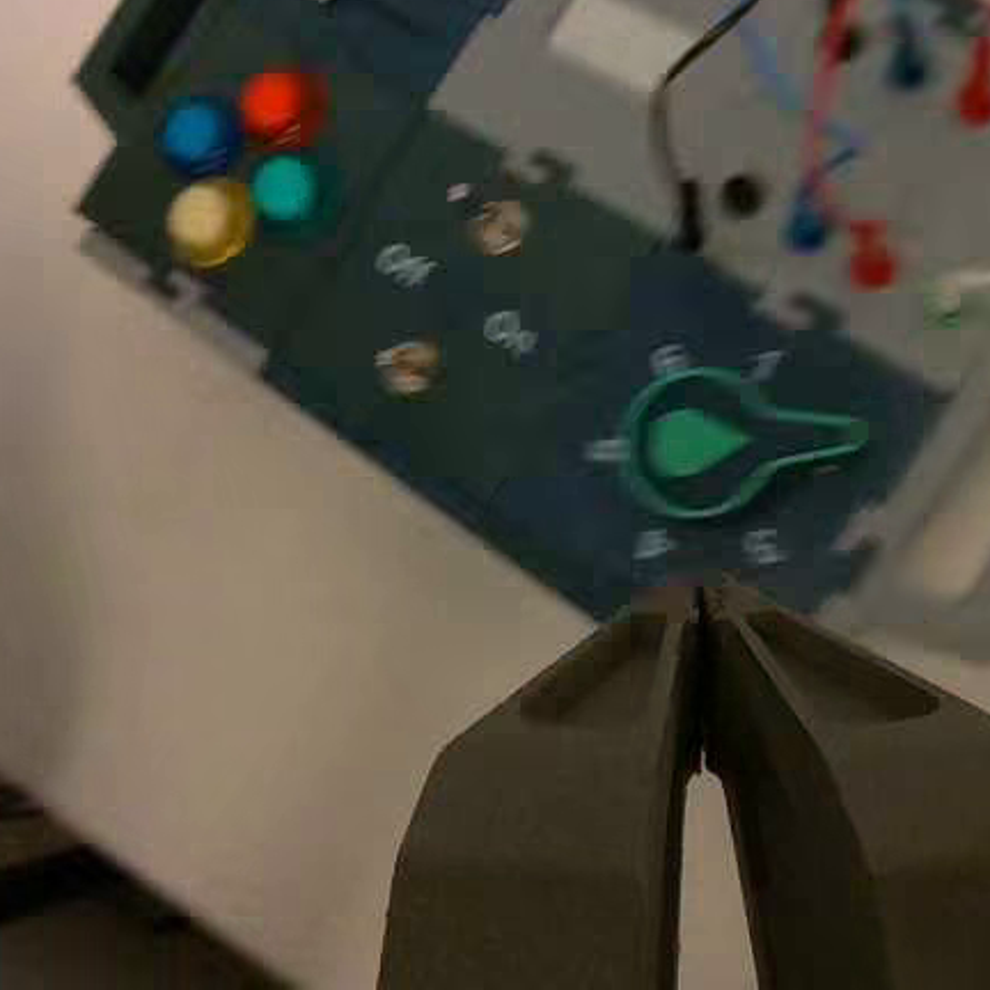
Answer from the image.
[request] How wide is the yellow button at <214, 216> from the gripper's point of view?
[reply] About 3.2 cm across.
